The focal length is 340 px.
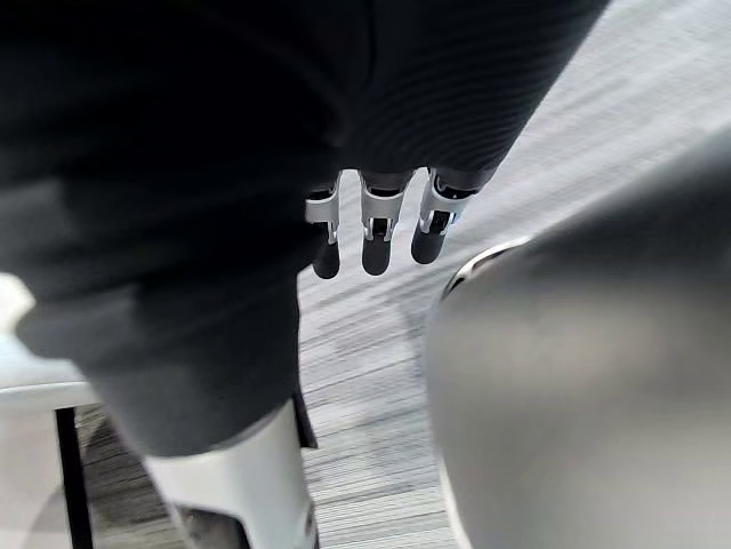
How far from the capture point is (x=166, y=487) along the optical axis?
0.068 metres

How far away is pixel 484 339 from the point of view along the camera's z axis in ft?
0.482

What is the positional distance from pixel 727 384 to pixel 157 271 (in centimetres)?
14.1

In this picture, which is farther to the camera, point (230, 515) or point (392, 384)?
point (392, 384)

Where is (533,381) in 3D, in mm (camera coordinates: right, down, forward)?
(67, 34, 129)

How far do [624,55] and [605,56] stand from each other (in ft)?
0.071

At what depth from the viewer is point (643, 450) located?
4.10 inches

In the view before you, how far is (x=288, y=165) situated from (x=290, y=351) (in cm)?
3.6

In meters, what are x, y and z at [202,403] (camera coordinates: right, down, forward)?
(-0.027, 0.020, 0.060)

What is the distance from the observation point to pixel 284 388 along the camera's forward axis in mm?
71

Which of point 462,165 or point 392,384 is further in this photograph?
point 392,384

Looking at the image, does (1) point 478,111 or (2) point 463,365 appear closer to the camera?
(1) point 478,111

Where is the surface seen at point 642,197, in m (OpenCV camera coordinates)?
(0.121, -0.039, 0.145)

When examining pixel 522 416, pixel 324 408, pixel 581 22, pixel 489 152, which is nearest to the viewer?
pixel 581 22

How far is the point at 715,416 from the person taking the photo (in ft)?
0.309

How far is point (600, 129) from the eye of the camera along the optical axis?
1.524ft

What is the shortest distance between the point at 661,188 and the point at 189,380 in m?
0.190

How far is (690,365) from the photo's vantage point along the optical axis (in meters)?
0.099

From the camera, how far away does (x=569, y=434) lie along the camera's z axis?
119mm

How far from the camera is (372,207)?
5.81 inches

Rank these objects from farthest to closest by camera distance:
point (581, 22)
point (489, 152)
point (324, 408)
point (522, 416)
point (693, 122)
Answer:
point (324, 408) > point (693, 122) > point (522, 416) > point (489, 152) > point (581, 22)

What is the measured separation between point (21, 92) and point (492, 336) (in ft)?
0.488

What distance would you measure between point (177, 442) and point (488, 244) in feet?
1.686
